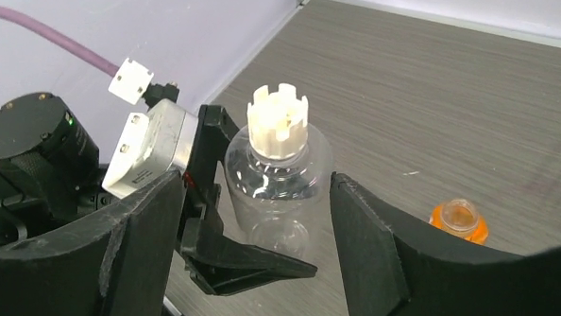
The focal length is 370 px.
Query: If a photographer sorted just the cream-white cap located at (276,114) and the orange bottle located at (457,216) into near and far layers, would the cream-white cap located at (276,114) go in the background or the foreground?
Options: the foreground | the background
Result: the foreground
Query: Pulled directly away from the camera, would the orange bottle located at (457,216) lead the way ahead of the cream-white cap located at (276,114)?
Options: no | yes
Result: yes
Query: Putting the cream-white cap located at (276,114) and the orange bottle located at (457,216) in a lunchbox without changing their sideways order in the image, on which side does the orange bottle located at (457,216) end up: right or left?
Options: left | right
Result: right
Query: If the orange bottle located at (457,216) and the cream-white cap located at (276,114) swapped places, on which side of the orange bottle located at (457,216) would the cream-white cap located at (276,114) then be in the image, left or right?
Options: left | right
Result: right
